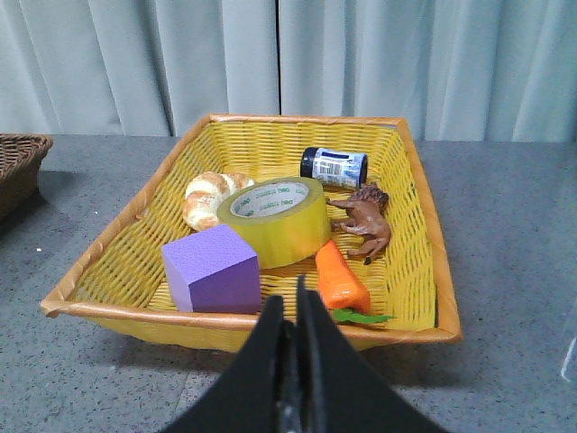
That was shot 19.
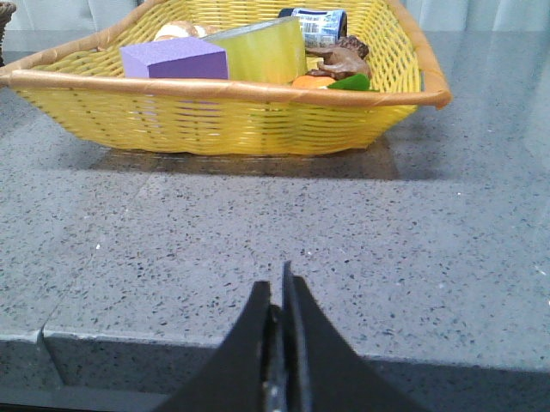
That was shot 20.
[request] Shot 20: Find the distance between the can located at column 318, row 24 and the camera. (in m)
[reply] about 0.492 m
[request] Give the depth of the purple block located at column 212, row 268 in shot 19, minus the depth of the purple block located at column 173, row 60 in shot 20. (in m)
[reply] 0.047 m
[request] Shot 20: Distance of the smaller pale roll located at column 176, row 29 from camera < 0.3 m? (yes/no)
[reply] no
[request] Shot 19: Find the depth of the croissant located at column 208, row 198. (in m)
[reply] about 0.479 m
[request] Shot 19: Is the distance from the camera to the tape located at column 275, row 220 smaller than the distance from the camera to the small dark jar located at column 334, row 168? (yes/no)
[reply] yes
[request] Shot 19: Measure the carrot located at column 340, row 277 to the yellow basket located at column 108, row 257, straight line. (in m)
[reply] about 0.198 m
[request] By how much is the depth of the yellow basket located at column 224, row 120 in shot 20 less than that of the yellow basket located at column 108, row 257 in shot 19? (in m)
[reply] 0.105 m
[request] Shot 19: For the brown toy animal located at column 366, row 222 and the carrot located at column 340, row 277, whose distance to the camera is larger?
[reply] the brown toy animal
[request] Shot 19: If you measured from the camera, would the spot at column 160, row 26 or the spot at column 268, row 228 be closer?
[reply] the spot at column 268, row 228
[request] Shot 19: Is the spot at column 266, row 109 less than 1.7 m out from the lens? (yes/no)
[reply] yes
